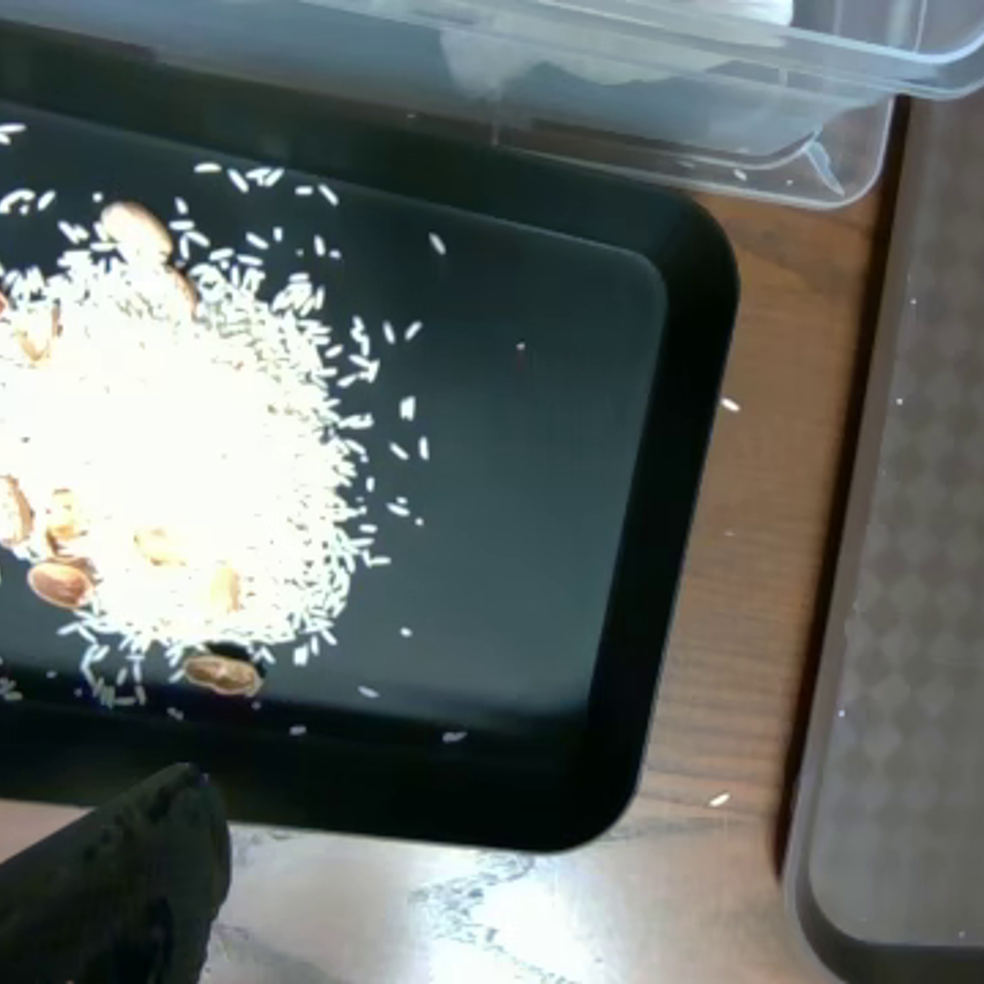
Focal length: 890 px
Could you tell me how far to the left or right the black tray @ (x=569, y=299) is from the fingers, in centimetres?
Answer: left 1.2 cm
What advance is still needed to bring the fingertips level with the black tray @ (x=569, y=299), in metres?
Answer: around 0.200 m
